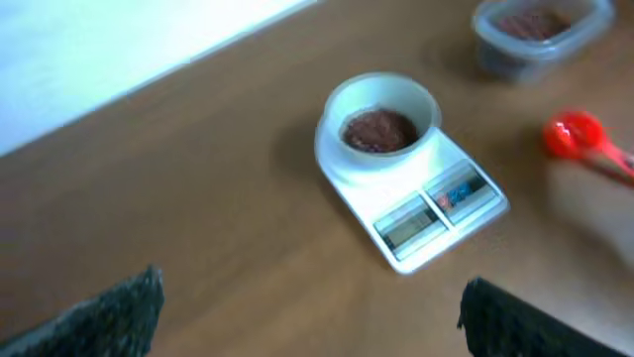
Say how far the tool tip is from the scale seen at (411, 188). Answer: 298 mm.
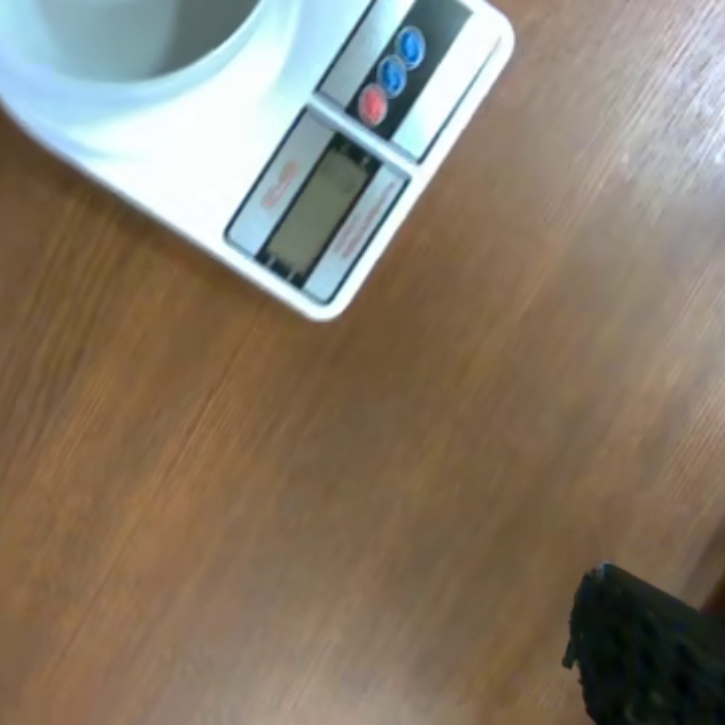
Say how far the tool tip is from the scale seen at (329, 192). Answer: 217 mm.
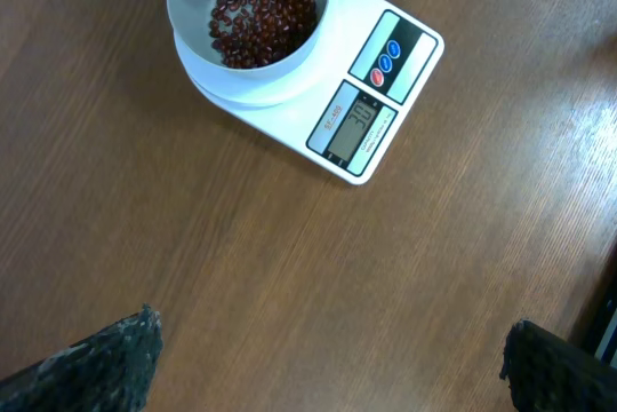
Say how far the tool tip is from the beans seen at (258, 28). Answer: 276 mm.
